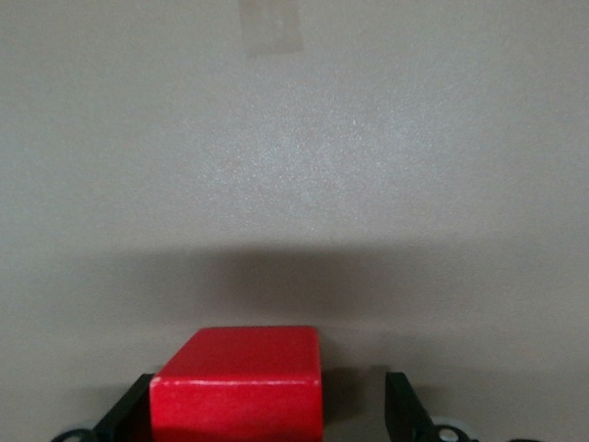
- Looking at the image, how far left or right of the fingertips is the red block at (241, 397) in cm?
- left by 0.6 cm
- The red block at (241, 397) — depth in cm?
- 11.0 cm
